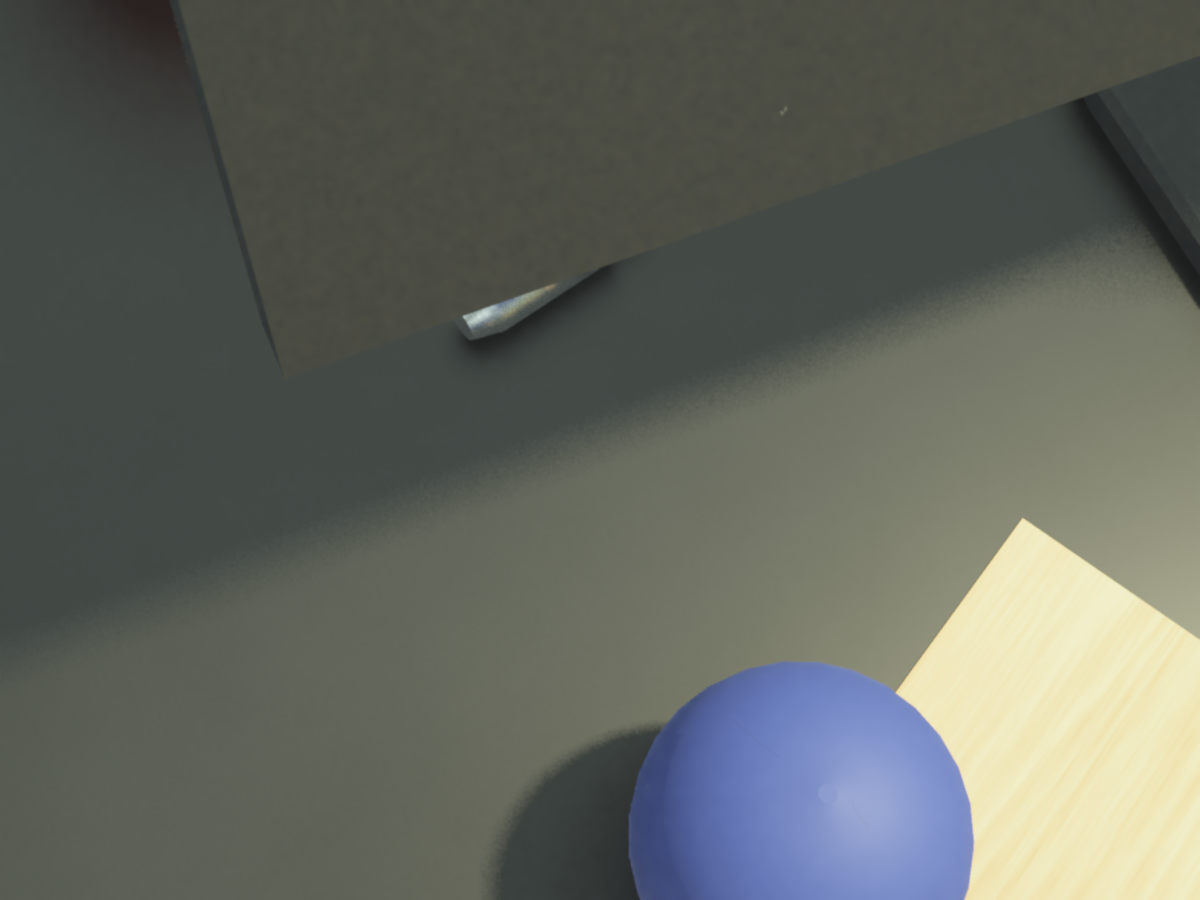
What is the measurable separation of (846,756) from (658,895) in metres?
0.038

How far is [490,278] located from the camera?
0.198 metres

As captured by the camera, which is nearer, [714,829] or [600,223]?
[600,223]

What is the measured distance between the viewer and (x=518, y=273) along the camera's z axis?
0.656ft

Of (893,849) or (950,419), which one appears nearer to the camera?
(893,849)

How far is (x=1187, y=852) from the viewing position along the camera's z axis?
0.307 meters

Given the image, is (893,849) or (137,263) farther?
(137,263)

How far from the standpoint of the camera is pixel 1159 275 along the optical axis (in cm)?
36.0

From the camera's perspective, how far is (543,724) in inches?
12.29

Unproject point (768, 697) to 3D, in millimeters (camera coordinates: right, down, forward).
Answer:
(27, 39, 264)

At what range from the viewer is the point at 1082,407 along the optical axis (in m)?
0.345

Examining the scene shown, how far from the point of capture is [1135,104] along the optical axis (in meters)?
0.366

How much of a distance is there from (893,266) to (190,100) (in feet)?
0.519

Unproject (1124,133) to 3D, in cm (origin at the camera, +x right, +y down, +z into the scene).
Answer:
(11.5, -6.9, 36.5)

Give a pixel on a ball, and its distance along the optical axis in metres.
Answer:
(800, 795), 0.251 metres

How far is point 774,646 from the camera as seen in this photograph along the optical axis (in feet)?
1.051

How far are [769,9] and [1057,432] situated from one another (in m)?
0.190
